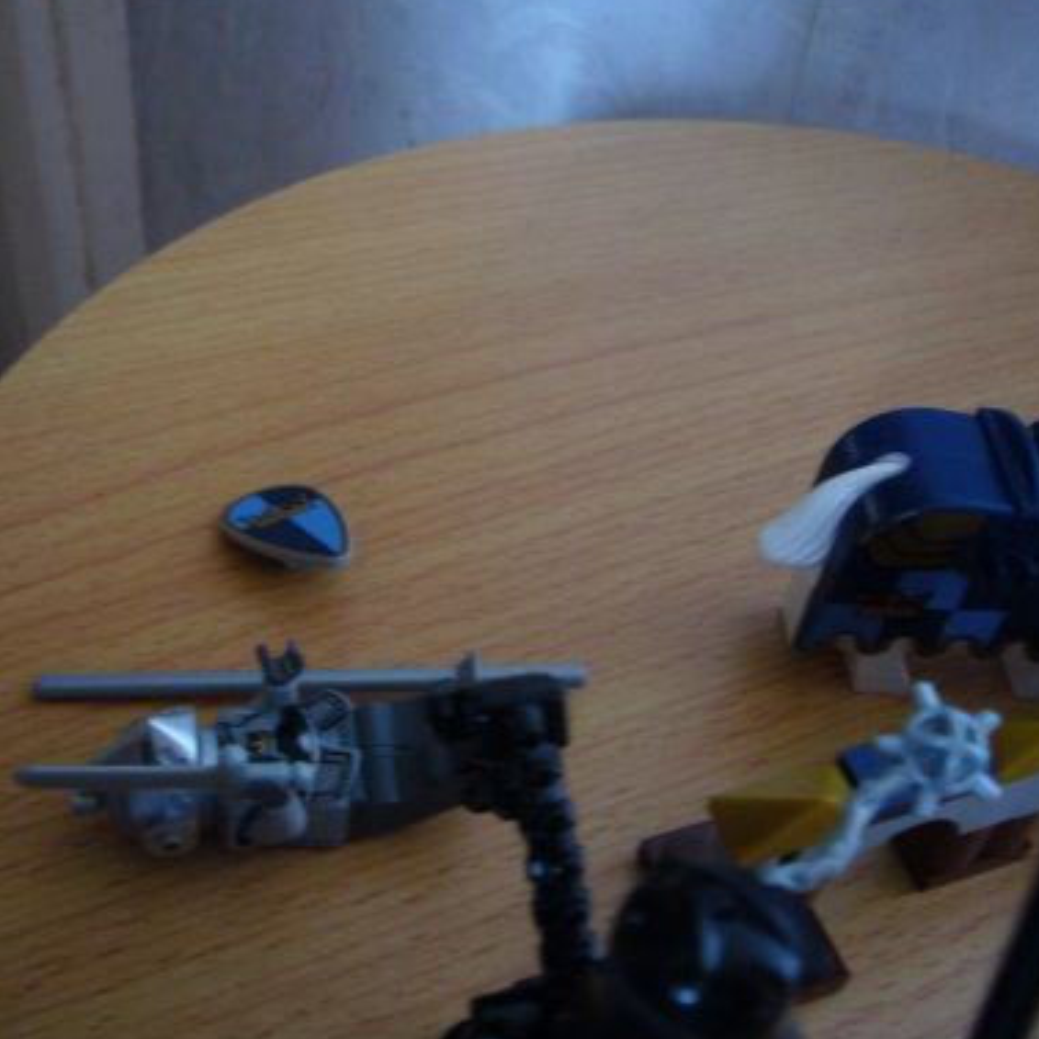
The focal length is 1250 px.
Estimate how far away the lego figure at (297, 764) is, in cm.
15.1
